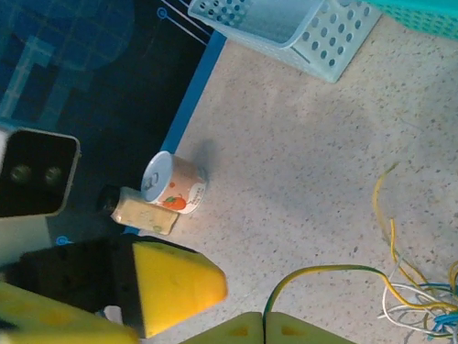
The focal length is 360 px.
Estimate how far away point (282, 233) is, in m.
0.38
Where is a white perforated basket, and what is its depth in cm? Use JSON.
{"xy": [272, 13], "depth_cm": 51.0}
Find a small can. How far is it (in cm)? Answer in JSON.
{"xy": [172, 184], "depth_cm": 46.4}
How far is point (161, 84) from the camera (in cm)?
64.2
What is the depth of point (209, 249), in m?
0.46
